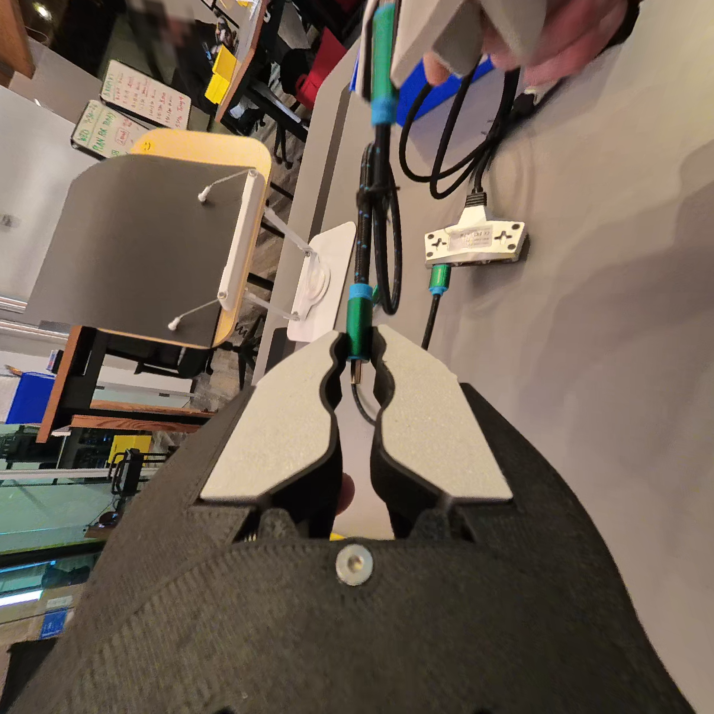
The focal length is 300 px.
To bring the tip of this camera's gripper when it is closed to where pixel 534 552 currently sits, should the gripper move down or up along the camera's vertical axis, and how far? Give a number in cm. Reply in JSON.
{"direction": "down", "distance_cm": 4.6}

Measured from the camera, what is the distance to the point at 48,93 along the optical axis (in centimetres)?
490.7

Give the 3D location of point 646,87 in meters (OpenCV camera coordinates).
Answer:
(0.237, -0.221, 0.245)

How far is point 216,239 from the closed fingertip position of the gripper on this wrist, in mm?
403

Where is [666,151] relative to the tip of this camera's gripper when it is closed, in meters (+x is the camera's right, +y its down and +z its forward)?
(0.234, -0.145, 0.083)

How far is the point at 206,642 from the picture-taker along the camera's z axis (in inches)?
1.62

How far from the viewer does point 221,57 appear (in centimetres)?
200.5

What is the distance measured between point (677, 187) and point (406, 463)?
30.4 centimetres

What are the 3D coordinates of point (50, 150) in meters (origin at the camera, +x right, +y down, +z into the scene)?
(-3.436, -2.308, 3.353)

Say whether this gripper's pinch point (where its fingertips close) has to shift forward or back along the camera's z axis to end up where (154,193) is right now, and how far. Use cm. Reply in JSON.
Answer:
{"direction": "forward", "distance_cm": 32.9}

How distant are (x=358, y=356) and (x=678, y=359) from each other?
22.5 centimetres

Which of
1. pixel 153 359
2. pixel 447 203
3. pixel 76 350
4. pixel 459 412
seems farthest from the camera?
pixel 153 359

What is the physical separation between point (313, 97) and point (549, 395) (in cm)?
308.0

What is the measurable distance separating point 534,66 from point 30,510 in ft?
18.81

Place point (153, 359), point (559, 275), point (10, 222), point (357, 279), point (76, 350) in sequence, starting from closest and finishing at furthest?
point (357, 279) < point (559, 275) < point (76, 350) < point (153, 359) < point (10, 222)

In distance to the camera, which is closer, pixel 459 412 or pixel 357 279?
pixel 459 412

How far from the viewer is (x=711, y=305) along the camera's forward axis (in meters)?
0.19

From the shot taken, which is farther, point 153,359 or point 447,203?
point 153,359

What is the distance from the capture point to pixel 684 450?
0.19 meters

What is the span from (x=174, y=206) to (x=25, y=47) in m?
7.74

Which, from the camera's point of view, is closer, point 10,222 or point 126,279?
point 126,279

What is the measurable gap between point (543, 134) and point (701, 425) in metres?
0.29

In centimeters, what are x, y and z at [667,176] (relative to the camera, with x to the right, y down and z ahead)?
(23.1, -13.4, 22.3)

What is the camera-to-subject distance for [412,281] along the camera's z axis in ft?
1.30

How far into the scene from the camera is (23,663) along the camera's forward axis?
0.70 meters

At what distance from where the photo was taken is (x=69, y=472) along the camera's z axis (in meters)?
3.06

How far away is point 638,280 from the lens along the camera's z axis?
8.78 inches
